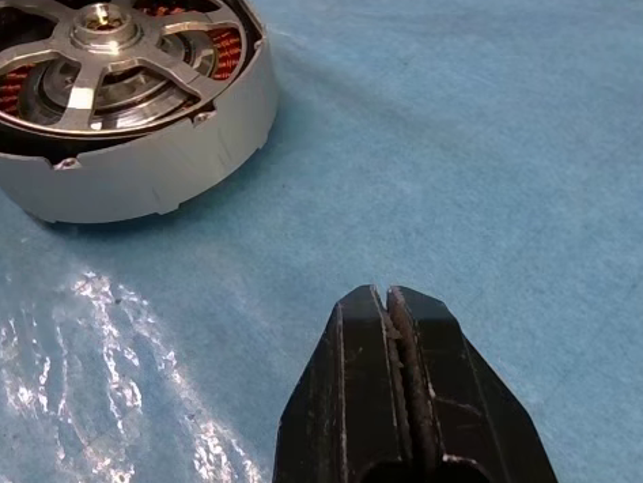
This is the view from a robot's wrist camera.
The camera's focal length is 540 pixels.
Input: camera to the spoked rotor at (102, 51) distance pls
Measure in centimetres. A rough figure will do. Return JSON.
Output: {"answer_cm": 16}
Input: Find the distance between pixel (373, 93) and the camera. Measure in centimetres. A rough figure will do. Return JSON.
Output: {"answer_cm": 19}
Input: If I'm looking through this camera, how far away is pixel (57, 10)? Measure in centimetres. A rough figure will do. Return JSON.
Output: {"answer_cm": 17}
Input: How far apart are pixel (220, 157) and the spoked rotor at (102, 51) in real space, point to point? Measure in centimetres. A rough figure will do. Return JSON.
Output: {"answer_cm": 5}
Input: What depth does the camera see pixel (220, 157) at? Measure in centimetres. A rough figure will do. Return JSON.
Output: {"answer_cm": 15}
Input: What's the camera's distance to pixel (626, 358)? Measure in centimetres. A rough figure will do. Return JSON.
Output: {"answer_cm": 13}
